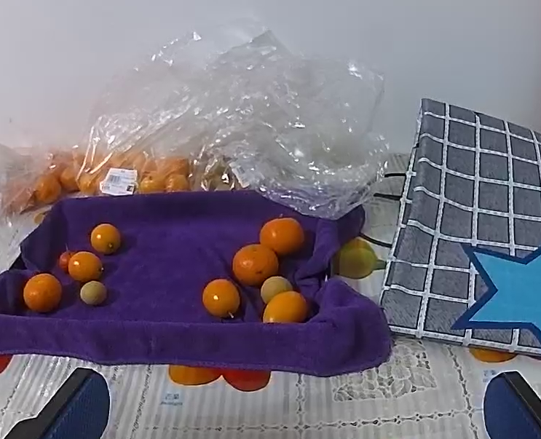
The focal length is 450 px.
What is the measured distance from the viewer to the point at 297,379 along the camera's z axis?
0.327 m

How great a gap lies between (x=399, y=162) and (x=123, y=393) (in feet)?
1.534

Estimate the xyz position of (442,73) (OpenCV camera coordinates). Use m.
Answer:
(0.248, -0.217, 0.599)

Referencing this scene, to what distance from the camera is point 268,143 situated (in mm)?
523

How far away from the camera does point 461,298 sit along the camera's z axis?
1.151 feet

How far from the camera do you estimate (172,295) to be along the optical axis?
0.412m

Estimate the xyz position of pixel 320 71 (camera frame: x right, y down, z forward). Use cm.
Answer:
(4.9, -14.8, 43.0)

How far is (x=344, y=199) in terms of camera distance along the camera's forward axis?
17.77 inches

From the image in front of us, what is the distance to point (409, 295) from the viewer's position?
14.20 inches

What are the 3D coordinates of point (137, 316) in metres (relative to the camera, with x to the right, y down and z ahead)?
(-0.122, 0.087, 0.391)

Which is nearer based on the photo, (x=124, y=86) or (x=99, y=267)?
(x=99, y=267)

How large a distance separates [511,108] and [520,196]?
26.1 centimetres

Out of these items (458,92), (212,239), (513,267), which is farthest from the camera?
(458,92)

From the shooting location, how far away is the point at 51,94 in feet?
2.078

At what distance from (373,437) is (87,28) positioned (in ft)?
2.062

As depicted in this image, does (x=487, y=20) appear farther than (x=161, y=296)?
Yes

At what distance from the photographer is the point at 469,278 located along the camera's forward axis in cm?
37.2

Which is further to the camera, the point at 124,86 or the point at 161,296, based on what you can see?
the point at 124,86

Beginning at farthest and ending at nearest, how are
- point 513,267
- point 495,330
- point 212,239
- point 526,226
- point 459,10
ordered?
point 459,10
point 212,239
point 526,226
point 513,267
point 495,330

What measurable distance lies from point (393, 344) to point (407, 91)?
0.412m

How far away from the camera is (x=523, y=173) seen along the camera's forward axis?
0.448 metres

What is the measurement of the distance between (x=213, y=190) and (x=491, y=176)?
32.4 centimetres

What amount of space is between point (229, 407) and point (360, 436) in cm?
9.8
